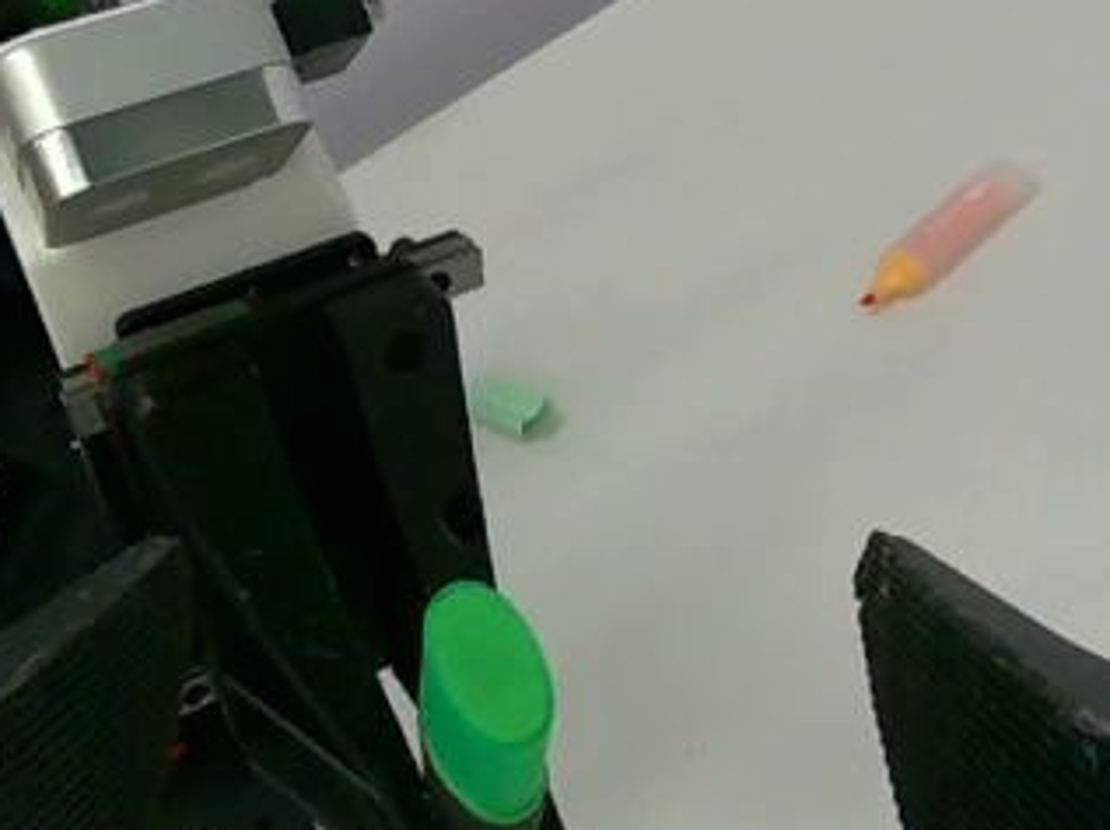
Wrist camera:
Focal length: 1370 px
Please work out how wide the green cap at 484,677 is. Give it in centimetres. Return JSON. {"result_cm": 1.9}
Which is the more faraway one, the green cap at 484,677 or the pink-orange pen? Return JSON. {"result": "pink-orange pen"}
